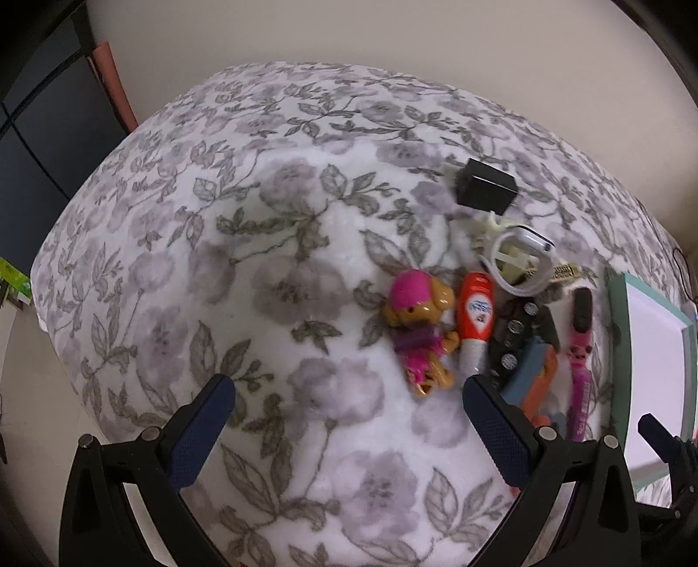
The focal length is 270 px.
Let me know the depth of pixel (522, 284).
A: 17.1 centimeters B: 8.1 centimeters
Answer: A: 17.1 centimeters
Camera-to-pixel (545, 322) range?
A: 8.1 centimeters B: 16.8 centimeters
Answer: B: 16.8 centimeters
Tell me the distance from the viewpoint to pixel (372, 343).
A: 11.8 centimeters B: 7.6 centimeters C: 5.0 centimeters D: 18.2 centimeters
Answer: D: 18.2 centimeters
Is pixel (196, 210) out past 10 centimeters from the camera?
A: Yes B: No
Answer: A: Yes
I'd like the distance from the camera to pixel (473, 441).
A: 15.4 centimeters B: 25.3 centimeters
Answer: A: 15.4 centimeters
How far away does pixel (347, 223) sit from the point where this was shot?
A: 11.3 centimeters B: 5.8 centimeters C: 22.1 centimeters
Answer: C: 22.1 centimeters
What's the depth to pixel (508, 315)?
A: 16.6 centimeters B: 34.2 centimeters
Answer: A: 16.6 centimeters
need distance pixel (508, 315) to pixel (473, 441)
A: 9.2 centimeters B: 16.1 centimeters
Answer: A: 9.2 centimeters
